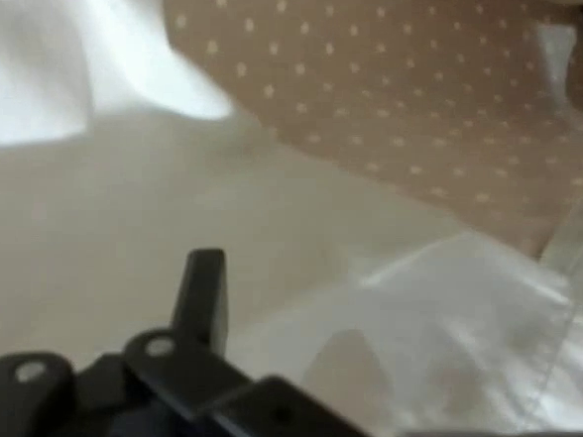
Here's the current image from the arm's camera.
> How far off is the point at column 336, row 205 from whoever took this picture?
1. 12.1 cm 2. 6.7 cm 3. 21.6 cm 4. 38.8 cm
3. 21.6 cm
> Can you tell how far the point at column 236, row 302 is from the camera?
1. 19.0 cm 2. 39.5 cm 3. 82.1 cm 4. 170.8 cm
1. 19.0 cm
> Report the point-to-point distance between the point at column 336, row 205 and the point at column 344, row 151.
1. 5.4 cm 2. 8.3 cm
1. 5.4 cm
> Tell me how far into the scene the point at column 121, row 229 sits, measured from the camera.
1. 20.0 cm 2. 12.3 cm
1. 20.0 cm
